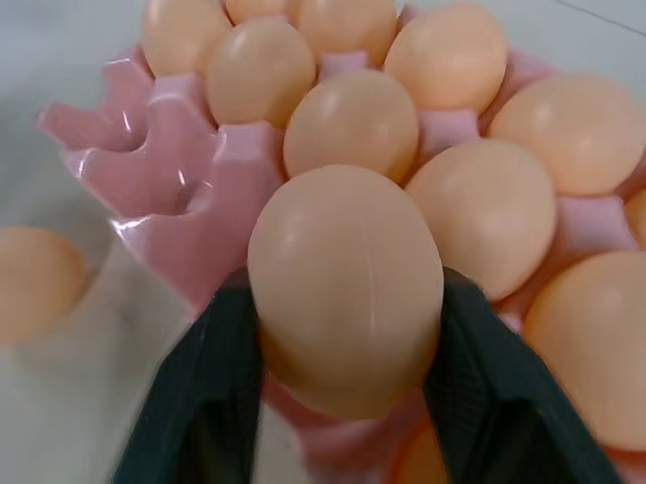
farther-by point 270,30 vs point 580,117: 2.3 centimetres
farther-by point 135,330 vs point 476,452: 7.9 centimetres
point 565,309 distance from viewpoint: 8.4 centimetres
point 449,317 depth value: 6.9 centimetres
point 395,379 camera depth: 6.9 centimetres
